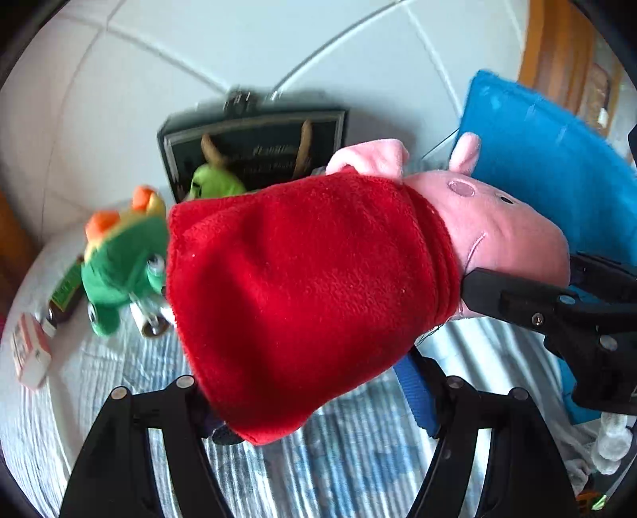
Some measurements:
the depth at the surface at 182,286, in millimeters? 69 mm.
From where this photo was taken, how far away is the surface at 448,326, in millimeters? 265 mm.
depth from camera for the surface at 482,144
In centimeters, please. 28.4 cm.
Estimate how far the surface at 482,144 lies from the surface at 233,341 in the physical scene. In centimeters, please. 42.0 cm.
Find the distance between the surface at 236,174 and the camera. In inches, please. 12.5 in.
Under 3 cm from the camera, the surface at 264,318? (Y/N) N.
